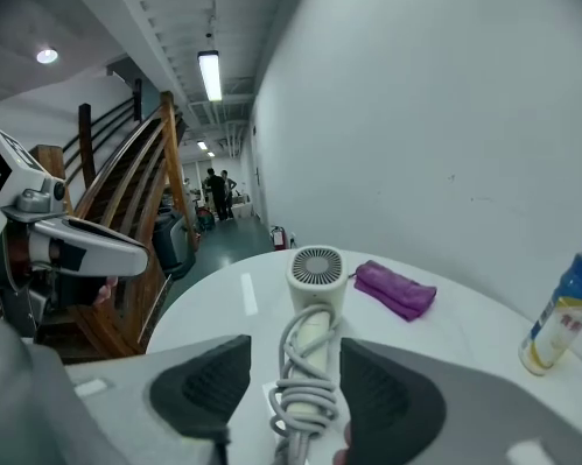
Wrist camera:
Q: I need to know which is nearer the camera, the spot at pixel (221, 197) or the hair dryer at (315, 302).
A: hair dryer at (315, 302)
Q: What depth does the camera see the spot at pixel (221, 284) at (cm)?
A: 39.1
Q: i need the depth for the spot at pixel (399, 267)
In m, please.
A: 0.396
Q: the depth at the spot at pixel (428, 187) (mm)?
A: 387
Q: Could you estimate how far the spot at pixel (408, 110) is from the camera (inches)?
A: 15.2
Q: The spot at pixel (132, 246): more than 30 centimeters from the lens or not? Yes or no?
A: no
